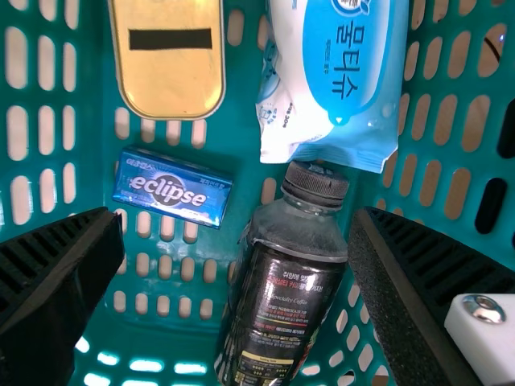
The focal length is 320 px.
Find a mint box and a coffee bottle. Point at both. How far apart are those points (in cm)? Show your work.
Mint box: at (173, 189), depth: about 21.1 cm
Coffee bottle: at (294, 298), depth: about 18.7 cm
Difference in the image plane: about 10.2 cm
Depth difference = 21.1 - 18.7 = 2.4 cm
Distance = sqrt(difference in the image plane^2 + depth difference^2) = sqrt(10.2^2 + 2.4^2) = 10.5 cm
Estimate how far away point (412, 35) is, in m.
0.19
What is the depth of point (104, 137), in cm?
21.9
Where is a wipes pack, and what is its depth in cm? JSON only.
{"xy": [346, 89], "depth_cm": 16.9}
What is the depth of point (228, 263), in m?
0.26
